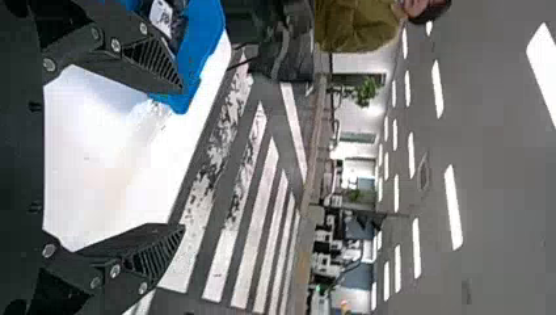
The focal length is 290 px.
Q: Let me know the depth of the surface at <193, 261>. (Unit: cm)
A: In camera coordinates, the surface at <193, 261> has a depth of 223.6 cm.
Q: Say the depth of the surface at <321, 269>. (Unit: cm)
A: The surface at <321, 269> lies at roughly 947.3 cm from the camera.
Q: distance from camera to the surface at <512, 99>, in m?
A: The surface at <512, 99> has a depth from the camera of 3.229 m.
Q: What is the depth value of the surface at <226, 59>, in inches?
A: The surface at <226, 59> sits 36.0 in from the camera.
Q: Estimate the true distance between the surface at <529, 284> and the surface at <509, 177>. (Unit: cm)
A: In the real scene, the surface at <529, 284> and the surface at <509, 177> are separated by 109.0 cm, point to point.
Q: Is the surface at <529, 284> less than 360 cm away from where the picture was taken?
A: yes
